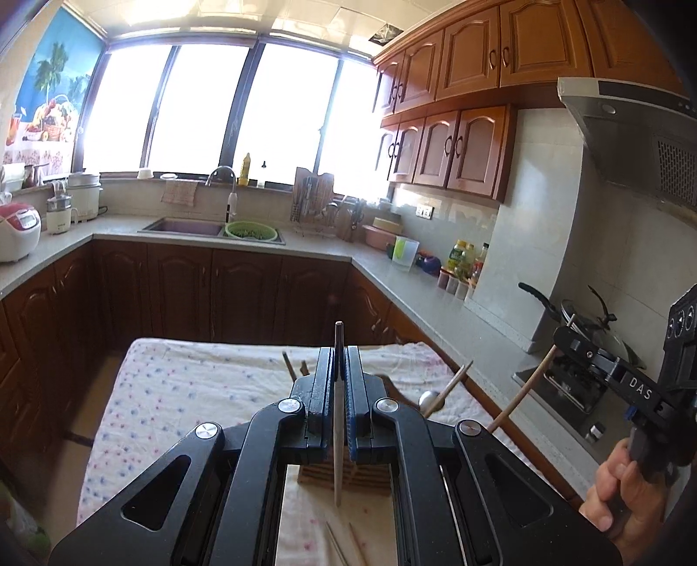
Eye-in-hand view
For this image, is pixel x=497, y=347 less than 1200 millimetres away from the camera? yep
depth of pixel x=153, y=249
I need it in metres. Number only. 1.063
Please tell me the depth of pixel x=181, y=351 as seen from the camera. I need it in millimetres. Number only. 495
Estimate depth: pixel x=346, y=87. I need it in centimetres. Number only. 165.6
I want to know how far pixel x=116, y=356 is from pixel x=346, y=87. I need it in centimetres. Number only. 241.3
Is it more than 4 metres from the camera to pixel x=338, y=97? nope
